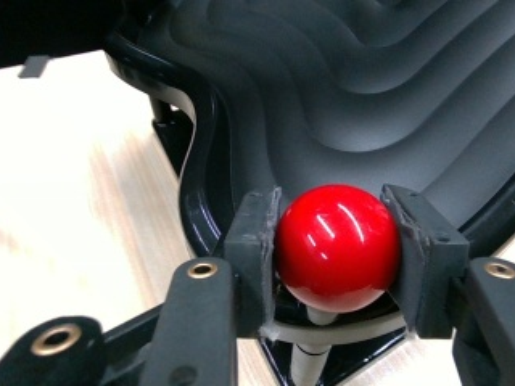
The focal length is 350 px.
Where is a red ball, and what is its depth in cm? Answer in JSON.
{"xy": [338, 245], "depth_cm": 8.1}
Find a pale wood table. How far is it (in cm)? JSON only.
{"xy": [61, 185], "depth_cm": 27.6}
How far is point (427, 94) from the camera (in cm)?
16.2
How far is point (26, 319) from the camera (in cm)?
20.7
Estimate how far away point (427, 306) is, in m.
0.074
